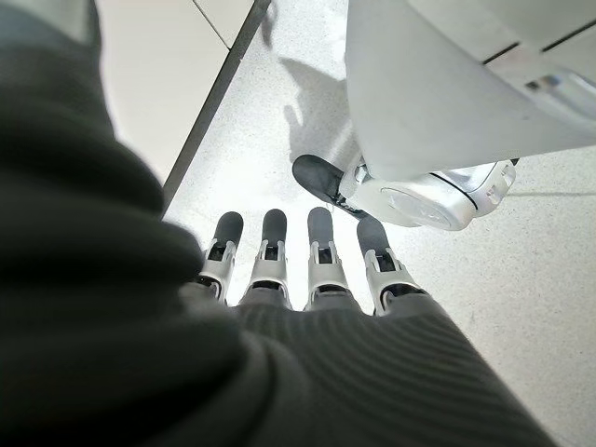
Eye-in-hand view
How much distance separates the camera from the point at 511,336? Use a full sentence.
From the viewpoint of this photo, the point at 511,336 is 454 millimeters away.
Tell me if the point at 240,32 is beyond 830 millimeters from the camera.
no
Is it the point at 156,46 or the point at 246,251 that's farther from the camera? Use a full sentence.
Of the point at 156,46 and the point at 246,251, the one farther from the camera is the point at 246,251.
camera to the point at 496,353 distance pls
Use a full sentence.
The camera is separated from the point at 496,353 by 462 millimeters.
